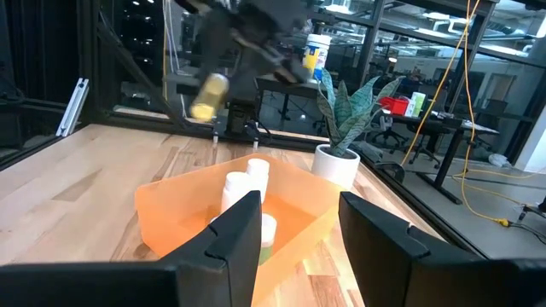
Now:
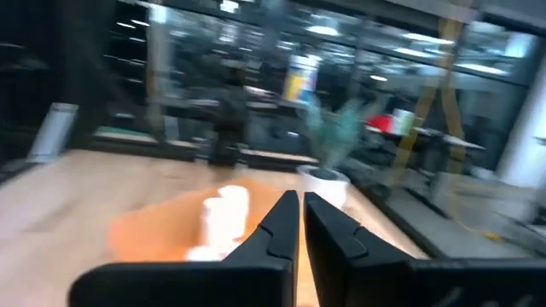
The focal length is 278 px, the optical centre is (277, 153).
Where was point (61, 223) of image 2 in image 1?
[86, 193]
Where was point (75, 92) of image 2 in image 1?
[92, 67]
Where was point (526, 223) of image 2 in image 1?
[540, 210]
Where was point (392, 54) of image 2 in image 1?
[408, 34]
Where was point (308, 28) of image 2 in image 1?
[322, 6]
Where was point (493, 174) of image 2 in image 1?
[507, 160]
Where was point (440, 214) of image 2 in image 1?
[450, 198]
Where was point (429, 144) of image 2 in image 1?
[440, 127]
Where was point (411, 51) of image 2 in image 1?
[429, 31]
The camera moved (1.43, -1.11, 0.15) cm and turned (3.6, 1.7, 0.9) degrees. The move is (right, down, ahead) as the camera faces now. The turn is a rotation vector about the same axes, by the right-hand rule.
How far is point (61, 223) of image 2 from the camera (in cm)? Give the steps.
Match in image 1: (86, 193)
Lens distortion: small
Without the rotation = (86, 193) rotated by (-3.6, -1.7, -0.9) degrees = (72, 215)
Disparity in x = 72 - 61 = 11 px
Pixels from centre = 72 - 277 = -205 px
Depth = (focal length * move right - pixels from centre * move ahead) / disparity = (278 * 1.43 - (-205) * 0.15) / 11 = (397.54 - (-30.75)) / 11 = 428.29 / 11 = 38.9 cm
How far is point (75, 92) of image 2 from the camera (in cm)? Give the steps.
Match in image 1: (92, 67)
Lens distortion: small
Without the rotation = (92, 67) rotated by (-3.6, -1.7, -0.9) degrees = (82, 87)
Disparity in x = 82 - 75 = 7 px, too small to triangulate
Depth ≈ 62.4 cm
